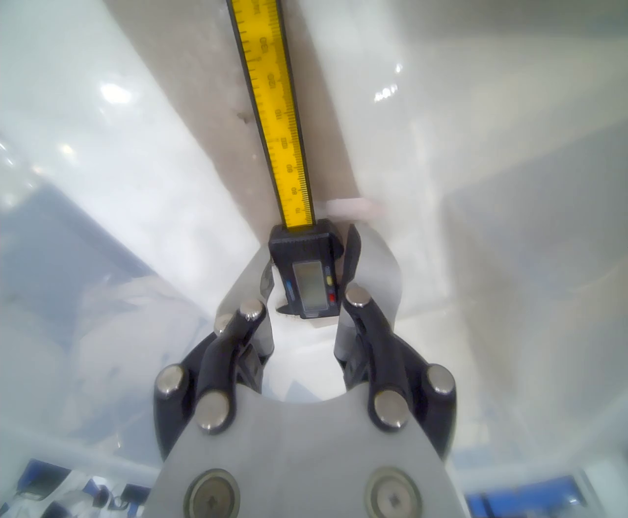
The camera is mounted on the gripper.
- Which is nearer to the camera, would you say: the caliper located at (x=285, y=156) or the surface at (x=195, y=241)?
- The caliper located at (x=285, y=156) is the nearer one.
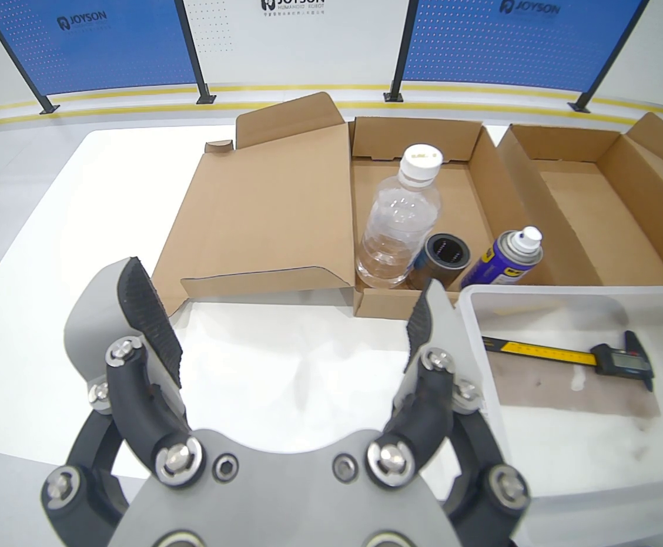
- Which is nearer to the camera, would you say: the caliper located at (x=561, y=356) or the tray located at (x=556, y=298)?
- The tray is the nearer one.
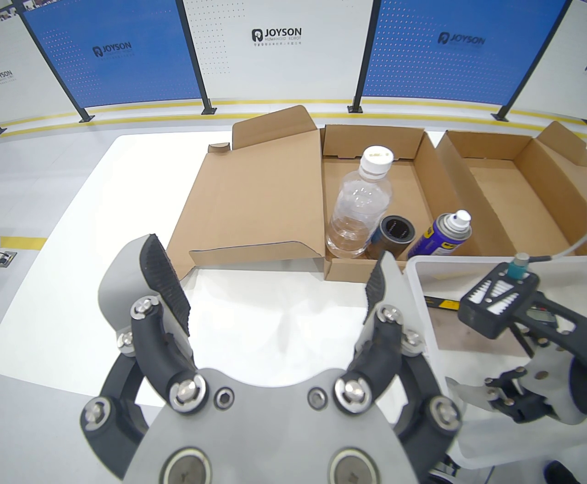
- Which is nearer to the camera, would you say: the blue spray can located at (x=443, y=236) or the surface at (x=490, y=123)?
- The blue spray can located at (x=443, y=236) is the nearer one.
